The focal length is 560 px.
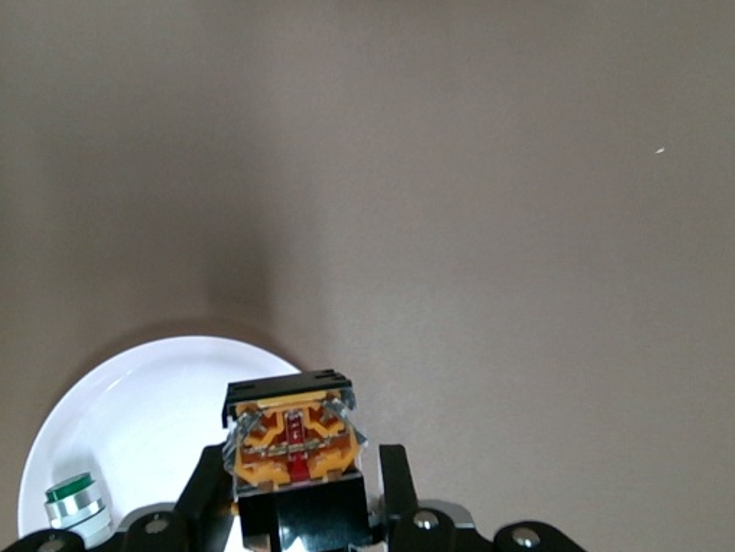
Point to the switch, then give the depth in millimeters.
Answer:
[292, 445], 136 millimeters

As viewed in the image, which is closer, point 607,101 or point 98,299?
point 98,299

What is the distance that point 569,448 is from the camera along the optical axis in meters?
0.337

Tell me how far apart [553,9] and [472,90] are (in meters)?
0.073

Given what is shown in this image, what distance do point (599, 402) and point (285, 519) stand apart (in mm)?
262

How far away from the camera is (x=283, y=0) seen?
0.327 m

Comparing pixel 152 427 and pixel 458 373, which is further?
pixel 458 373

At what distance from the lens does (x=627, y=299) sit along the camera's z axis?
34.4cm

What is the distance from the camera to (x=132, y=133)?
0.315m

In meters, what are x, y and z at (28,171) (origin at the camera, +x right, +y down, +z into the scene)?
(-0.194, -0.060, 0.307)

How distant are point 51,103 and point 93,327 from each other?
0.131m

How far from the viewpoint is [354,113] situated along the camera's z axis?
33.0 centimetres

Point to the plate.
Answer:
(152, 414)

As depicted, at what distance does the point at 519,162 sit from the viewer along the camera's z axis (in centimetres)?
34.0

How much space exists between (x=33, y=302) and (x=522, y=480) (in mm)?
299

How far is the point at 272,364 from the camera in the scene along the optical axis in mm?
307

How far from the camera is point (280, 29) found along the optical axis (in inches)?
12.85

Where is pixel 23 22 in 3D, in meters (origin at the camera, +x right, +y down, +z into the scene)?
(-0.199, -0.147, 0.310)
